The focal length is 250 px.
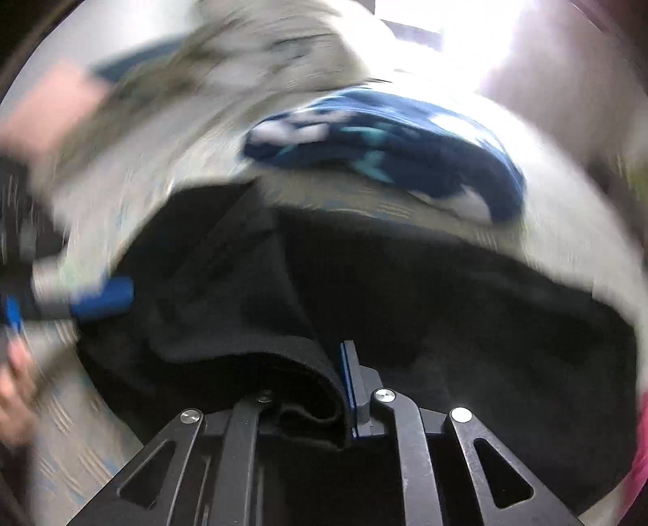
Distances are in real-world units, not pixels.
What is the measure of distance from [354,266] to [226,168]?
20.5 centimetres

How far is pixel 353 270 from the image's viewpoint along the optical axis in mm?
157

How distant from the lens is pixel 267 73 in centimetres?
47.2

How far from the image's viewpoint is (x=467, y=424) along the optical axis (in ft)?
0.198

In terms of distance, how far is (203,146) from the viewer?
28.5cm

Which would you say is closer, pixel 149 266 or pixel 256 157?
pixel 149 266

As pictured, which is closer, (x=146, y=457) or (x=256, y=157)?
(x=146, y=457)

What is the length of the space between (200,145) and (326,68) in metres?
0.389

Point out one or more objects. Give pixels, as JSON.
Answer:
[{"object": "pants", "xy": [405, 291]}]

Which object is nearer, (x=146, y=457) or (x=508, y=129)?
(x=146, y=457)

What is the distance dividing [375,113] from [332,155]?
68mm

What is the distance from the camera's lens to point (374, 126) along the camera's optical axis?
206 millimetres

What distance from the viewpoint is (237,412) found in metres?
0.071

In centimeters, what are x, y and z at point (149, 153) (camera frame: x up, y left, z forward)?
(20.3, 27.7, 28.3)

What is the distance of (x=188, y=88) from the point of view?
0.530 m

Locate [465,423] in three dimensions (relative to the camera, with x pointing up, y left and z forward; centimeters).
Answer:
(-4.5, -4.5, 6.1)

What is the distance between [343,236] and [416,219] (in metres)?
0.090

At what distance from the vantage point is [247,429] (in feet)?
0.208
